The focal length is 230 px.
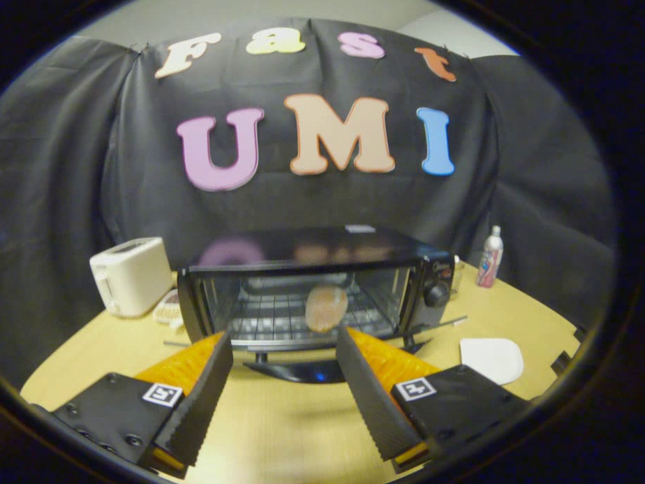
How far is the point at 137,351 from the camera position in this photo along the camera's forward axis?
0.279 m

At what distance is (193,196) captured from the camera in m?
0.647

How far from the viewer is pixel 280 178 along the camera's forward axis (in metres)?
0.674

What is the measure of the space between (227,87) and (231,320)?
0.818 m

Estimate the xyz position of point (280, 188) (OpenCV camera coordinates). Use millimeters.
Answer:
(-127, -190, 682)

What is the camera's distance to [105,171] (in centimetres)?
54.0

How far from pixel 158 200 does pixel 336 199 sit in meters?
0.608

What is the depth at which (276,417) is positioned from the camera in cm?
20.4

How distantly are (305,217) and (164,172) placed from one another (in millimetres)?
520

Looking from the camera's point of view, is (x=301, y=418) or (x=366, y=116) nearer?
(x=301, y=418)

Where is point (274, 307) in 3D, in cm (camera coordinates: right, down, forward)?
(-8.1, 13.3, 38.0)

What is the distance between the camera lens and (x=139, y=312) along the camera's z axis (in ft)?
1.267

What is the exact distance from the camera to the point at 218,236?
27.33 inches

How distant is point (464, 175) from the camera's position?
77.2cm

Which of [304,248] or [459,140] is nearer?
[304,248]

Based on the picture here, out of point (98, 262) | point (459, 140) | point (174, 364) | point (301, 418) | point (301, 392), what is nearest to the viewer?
point (174, 364)

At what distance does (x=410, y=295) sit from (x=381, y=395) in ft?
0.755
